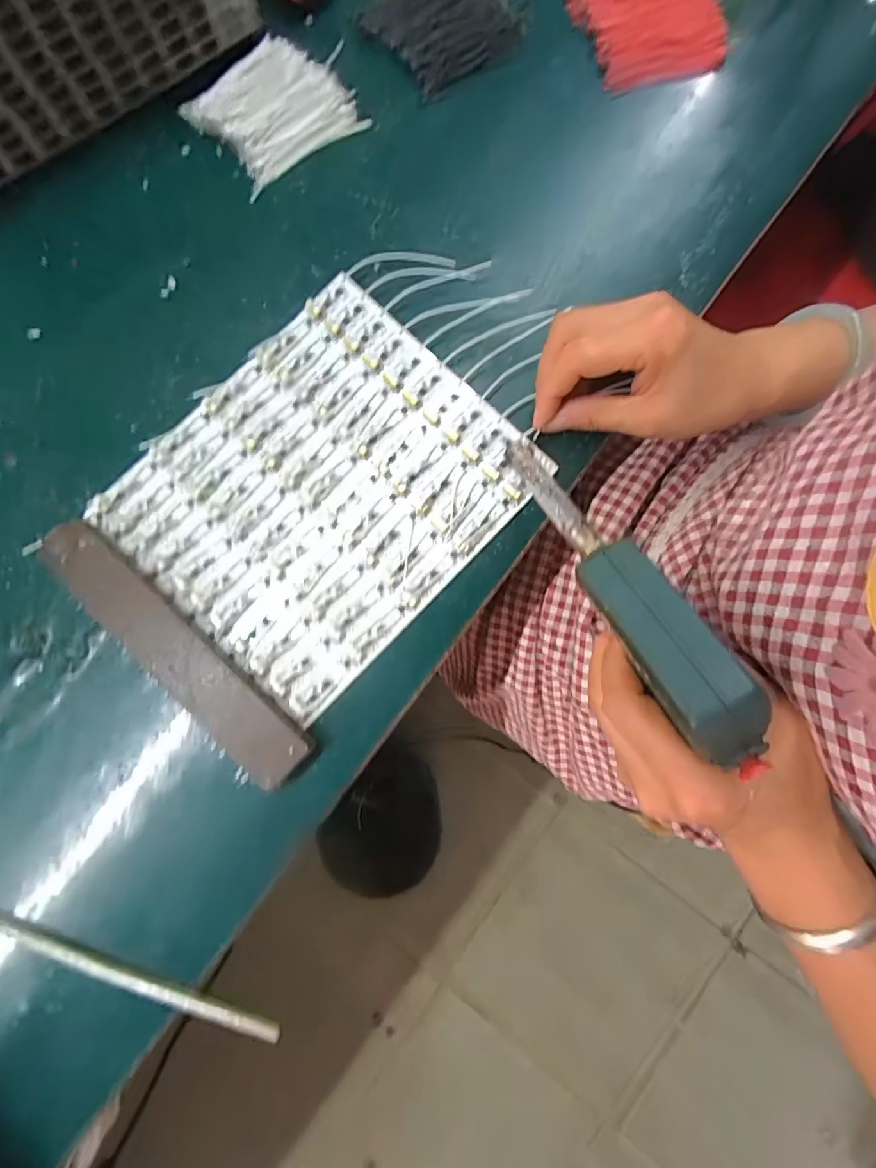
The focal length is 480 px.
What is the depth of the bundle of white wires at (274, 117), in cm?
35.1
